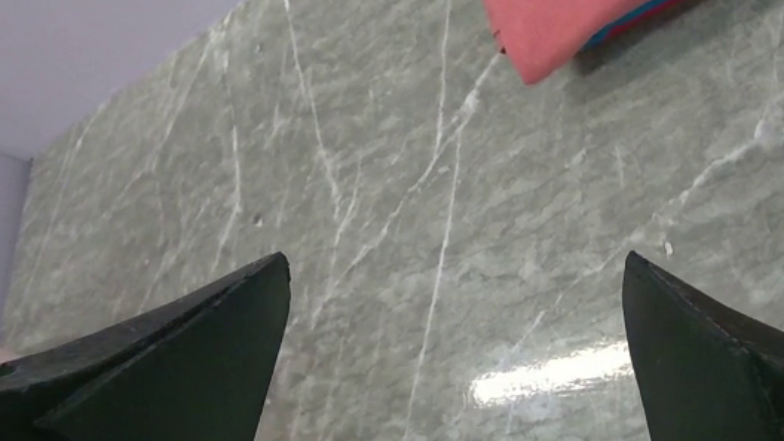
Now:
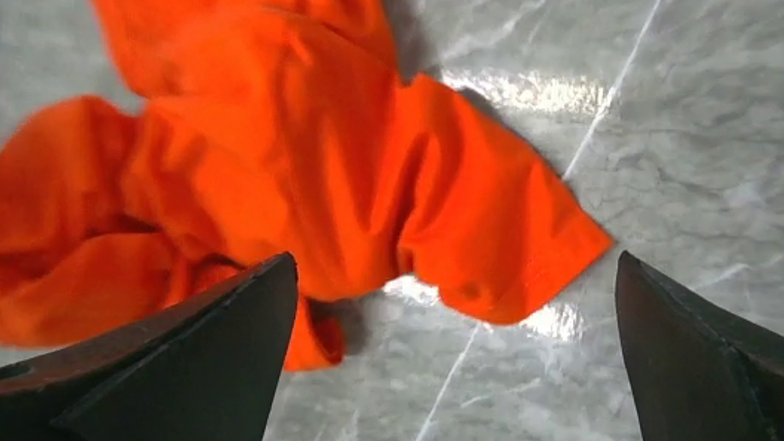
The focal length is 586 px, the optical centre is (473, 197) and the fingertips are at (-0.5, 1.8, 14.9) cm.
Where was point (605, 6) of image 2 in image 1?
[429, 199]
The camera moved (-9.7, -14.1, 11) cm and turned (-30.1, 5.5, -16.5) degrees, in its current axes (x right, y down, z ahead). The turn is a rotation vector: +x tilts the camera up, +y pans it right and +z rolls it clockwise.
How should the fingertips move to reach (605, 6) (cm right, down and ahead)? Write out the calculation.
Same point in image 1: (429, 199)
Lens distortion: small
Corrected for the turn = (429, 199) rotated by (30.1, -5.5, 16.5) degrees = (411, -163)
Disparity in x = 411 - 605 = -194 px
Pixels from centre = 411 - 473 = -62 px
Depth = (focal length * move right - pixels from centre * move ahead) / disparity = (586 * (-9.7) - (-62) * 11) / (-194) = (-5684.2 - (-682)) / (-194) = -5002.2 / (-194) = 25.8 cm
Right of the camera = (x - centre x) * depth / focal length = (605 - 473) * 25.8 / 586 = 5.8 cm
Down from the camera = (y - centre y) * depth / focal length = (6 - 197) * 25.8 / 586 = -8.4 cm
Offset = (right, down, depth) - fingertips = (5.8, -8.4, 25.8) - (-0.5, 1.8, 14.9) = (6.3, -10.2, 10.9) cm
Between the fingers? no
